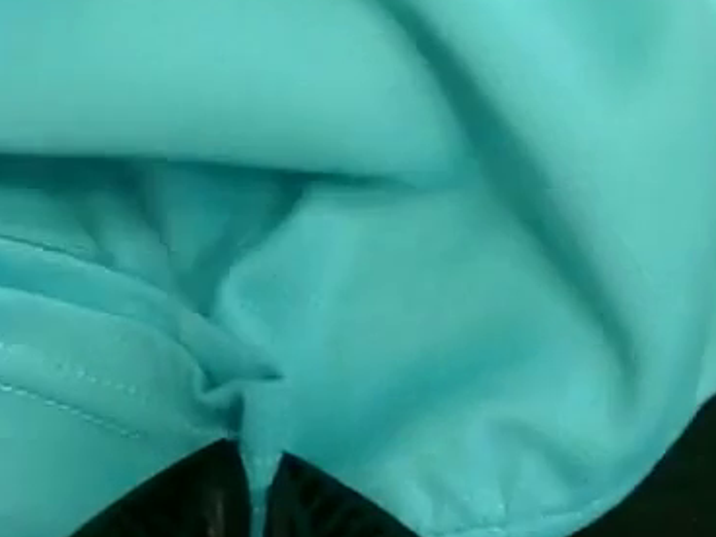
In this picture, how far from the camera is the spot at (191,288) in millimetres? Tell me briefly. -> About 154 millimeters.
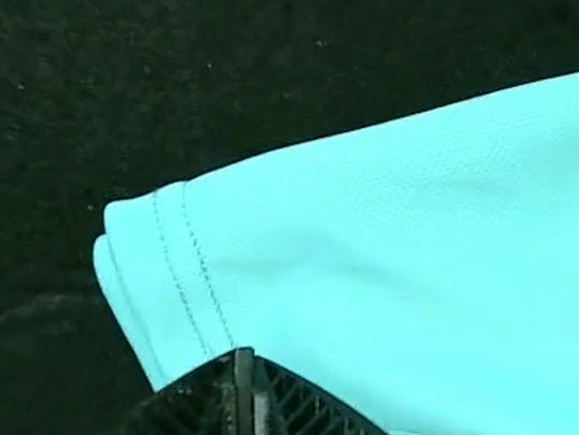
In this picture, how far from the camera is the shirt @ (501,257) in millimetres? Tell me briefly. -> About 157 millimeters.
